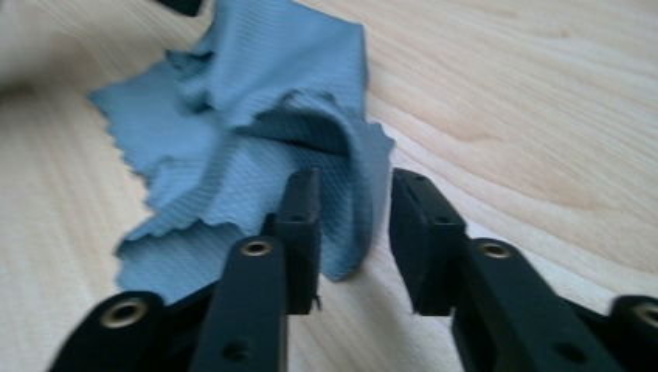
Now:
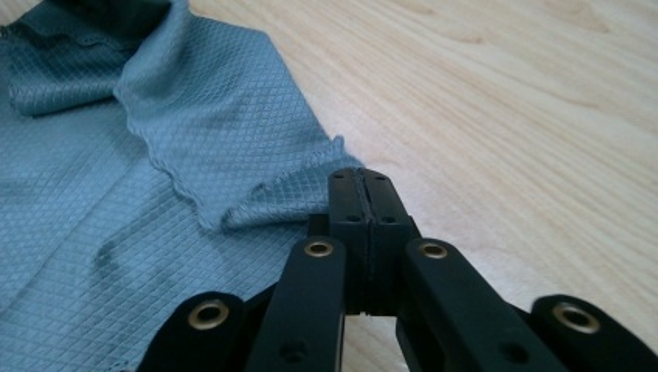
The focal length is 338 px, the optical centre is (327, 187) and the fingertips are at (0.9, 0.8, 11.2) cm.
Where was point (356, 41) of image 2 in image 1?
[447, 42]
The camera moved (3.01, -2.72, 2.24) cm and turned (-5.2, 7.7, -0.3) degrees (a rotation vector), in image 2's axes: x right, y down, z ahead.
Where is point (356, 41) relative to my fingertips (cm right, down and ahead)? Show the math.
Match in image 1: (447, 42)
Lens distortion: small
Without the rotation = (447, 42) rotated by (5.2, -7.7, 0.3) degrees = (403, 11)
Parallax in x = 403 - 356 = 47 px
Pixels from centre = 403 - 327 = 76 px
Depth = (focal length · move right - pixels from centre · move ahead) / parallax = (338 · 3.01 - 76 · 2.24) / 47 = (1017.38 - 170.24) / 47 = 847.14 / 47 = 18.0 cm
Right of the camera = (x - centre x) · depth / focal length = (356 - 327) · 18.0 / 338 = 1.5 cm
Down from the camera = (y - centre y) · depth / focal length = (41 - 187) · 18.0 / 338 = -7.8 cm
Offset = (right, down, depth) - fingertips = (1.5, -7.8, 18.0) - (0.9, 0.8, 11.2) = (0.6, -8.6, 6.8) cm
Is that point where the fingertips would close? no
